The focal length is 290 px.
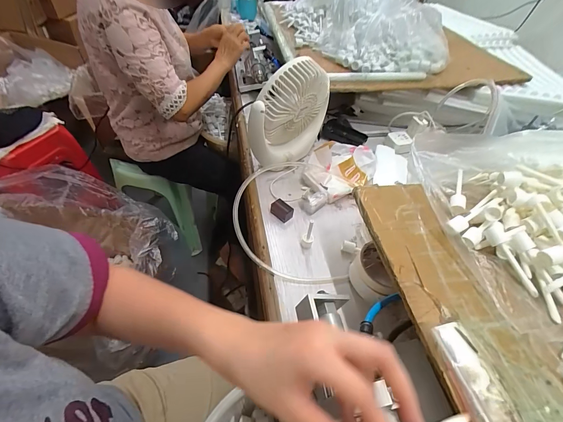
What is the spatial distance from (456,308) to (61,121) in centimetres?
139.2

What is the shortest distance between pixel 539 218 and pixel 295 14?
91.7 centimetres

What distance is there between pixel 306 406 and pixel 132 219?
0.781 metres

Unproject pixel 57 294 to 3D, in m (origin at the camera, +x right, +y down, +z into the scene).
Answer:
(-0.182, 0.068, 0.240)

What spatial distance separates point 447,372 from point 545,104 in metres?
0.809

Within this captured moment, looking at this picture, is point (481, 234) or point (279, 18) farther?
point (279, 18)

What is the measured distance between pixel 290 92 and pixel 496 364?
1.558ft

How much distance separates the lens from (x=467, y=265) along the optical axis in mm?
337

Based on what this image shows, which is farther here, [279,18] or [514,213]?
[279,18]

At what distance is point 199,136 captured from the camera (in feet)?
3.235

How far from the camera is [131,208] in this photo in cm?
85.8

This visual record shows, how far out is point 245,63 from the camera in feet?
2.914

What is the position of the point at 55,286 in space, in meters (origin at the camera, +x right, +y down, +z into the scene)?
(-0.183, 0.061, 0.238)

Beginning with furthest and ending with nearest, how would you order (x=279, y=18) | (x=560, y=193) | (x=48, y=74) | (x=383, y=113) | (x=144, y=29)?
(x=48, y=74)
(x=279, y=18)
(x=383, y=113)
(x=144, y=29)
(x=560, y=193)

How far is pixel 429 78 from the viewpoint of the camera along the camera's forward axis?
71.0 centimetres

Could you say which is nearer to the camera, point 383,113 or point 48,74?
point 383,113

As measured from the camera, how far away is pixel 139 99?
0.782 meters

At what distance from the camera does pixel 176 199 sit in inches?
43.11

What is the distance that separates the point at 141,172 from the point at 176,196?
0.142 meters

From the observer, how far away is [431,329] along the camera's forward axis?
0.276m

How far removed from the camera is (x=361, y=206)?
0.401 metres

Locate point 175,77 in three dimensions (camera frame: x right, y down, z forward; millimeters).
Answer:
(-254, -319, 702)

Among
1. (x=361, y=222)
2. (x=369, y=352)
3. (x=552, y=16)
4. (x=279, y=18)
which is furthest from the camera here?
(x=552, y=16)
